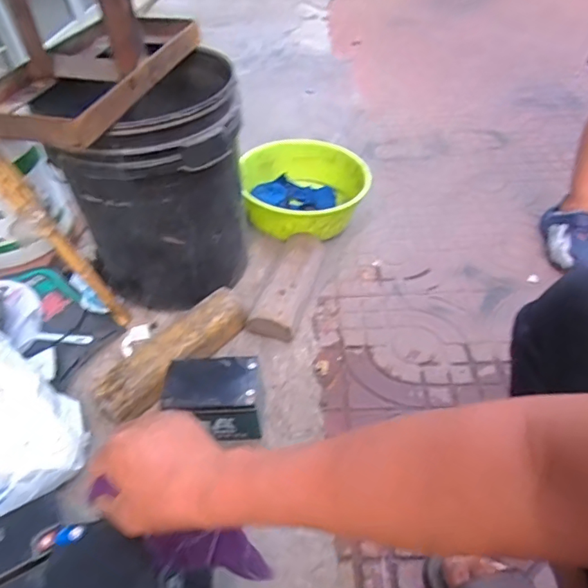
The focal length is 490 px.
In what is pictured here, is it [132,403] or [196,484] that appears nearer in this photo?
[196,484]

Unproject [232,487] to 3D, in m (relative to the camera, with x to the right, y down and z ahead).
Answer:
(-0.046, 0.144, 0.364)

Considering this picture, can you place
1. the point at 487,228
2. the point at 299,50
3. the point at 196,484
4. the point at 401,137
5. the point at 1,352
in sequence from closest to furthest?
the point at 196,484, the point at 1,352, the point at 487,228, the point at 401,137, the point at 299,50

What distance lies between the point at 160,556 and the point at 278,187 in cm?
101.7

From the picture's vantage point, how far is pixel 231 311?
0.94m

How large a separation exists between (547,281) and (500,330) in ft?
0.68

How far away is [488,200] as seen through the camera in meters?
1.36

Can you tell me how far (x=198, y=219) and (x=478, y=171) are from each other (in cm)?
100.1

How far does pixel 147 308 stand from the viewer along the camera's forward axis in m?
1.03

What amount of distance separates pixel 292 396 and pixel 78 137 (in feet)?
1.74

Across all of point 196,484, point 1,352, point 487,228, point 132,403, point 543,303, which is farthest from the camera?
point 487,228

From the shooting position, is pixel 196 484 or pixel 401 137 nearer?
pixel 196 484

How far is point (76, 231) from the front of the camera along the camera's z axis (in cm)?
116.0

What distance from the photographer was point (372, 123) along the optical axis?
177.3 cm

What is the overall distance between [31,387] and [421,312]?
2.457 ft

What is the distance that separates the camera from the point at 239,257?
1042 millimetres

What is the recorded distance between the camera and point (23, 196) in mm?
834

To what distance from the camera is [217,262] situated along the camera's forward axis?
0.97 meters

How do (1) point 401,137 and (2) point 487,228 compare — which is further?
(1) point 401,137

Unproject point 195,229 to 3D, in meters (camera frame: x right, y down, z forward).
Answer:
(-0.180, -0.118, 0.894)

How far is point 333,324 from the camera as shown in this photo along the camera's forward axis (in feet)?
3.44

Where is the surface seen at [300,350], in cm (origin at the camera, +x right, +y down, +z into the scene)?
(1.2, 11.1, 96.2)

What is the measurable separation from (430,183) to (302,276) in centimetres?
64.3
